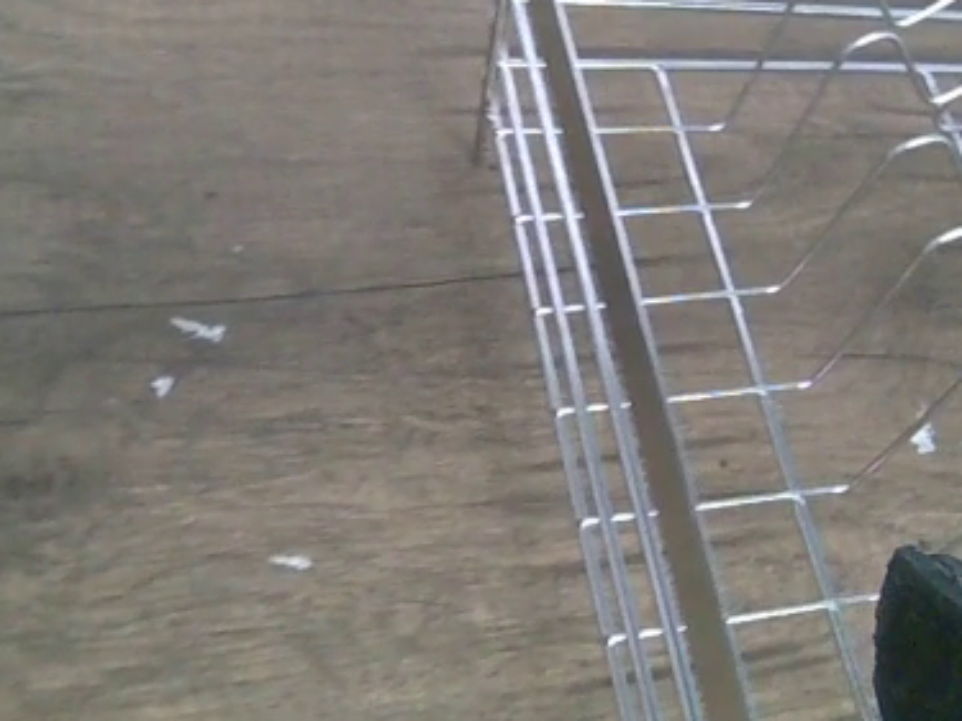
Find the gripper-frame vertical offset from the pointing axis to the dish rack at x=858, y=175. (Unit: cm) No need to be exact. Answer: down by 6
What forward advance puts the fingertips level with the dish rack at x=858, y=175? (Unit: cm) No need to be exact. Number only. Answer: 28
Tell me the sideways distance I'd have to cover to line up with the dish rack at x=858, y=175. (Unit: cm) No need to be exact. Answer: right by 17
